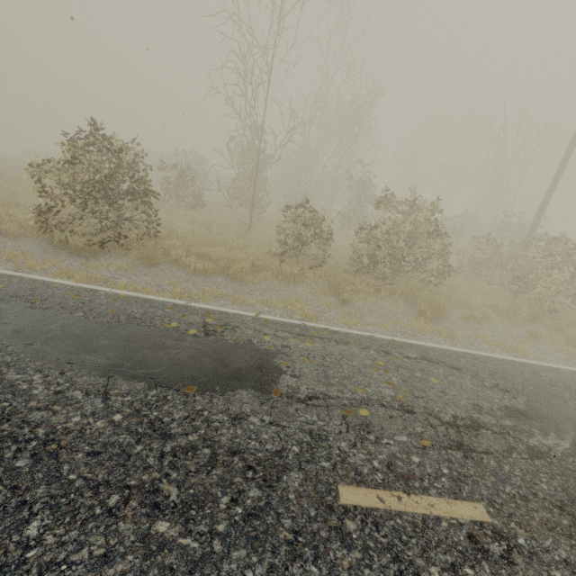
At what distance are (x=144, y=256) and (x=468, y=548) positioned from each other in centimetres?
817

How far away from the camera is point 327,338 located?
5.64 m

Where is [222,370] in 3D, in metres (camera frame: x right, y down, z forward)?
(-0.93, 1.17, 4.09)

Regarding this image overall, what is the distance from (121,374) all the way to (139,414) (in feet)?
2.43

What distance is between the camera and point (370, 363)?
16.6 feet

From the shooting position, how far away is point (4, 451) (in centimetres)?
252

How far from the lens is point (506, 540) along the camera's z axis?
263cm

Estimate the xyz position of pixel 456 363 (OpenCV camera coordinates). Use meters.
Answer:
(3.35, 1.49, 5.71)

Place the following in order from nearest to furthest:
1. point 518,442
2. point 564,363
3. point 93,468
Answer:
point 93,468
point 518,442
point 564,363

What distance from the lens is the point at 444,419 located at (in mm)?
4000

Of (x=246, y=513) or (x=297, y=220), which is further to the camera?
(x=297, y=220)

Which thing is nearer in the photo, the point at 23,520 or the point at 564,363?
the point at 23,520

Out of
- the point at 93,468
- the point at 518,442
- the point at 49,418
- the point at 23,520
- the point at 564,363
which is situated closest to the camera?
the point at 23,520

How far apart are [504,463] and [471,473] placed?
0.59 meters

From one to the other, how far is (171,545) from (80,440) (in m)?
1.34

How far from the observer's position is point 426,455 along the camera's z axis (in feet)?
11.0

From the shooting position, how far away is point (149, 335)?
15.0ft

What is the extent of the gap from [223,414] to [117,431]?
107 cm

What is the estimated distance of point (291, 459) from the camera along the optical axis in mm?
2977

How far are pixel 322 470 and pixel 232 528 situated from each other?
39.8 inches

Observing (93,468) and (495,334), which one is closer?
(93,468)

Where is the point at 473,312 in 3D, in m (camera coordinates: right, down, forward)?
(5.78, 0.77, 8.96)

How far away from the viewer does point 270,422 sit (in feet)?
11.1
